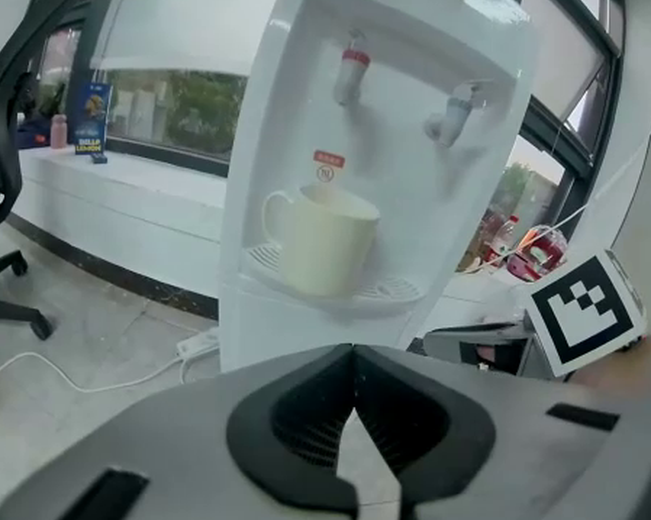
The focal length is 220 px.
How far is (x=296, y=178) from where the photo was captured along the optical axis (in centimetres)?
24.2

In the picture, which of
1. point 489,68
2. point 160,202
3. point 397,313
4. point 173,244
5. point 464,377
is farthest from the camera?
point 173,244

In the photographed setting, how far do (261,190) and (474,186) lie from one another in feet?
0.819

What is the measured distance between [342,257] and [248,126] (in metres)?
0.157

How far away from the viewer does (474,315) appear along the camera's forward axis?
68.8 cm

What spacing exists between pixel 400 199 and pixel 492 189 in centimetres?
11.4

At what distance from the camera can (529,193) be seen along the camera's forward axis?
0.893 m

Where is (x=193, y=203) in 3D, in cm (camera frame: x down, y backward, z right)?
(-13.9, -51.8, -34.1)

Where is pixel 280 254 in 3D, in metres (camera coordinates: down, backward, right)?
(-0.006, -0.224, -0.046)

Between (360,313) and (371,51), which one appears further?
(360,313)

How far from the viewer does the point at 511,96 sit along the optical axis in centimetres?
15.6

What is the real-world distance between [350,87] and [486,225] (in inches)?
27.19

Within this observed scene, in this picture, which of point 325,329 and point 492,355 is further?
point 325,329

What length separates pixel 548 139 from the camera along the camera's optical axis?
24.03 inches

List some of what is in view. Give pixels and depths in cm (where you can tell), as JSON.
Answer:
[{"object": "cream cup", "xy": [319, 244], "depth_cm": 18.6}, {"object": "water dispenser", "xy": [368, 86]}]

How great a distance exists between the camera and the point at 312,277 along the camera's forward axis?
0.201 m

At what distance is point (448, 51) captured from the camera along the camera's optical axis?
14.5 cm

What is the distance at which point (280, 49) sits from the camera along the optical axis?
15.3cm
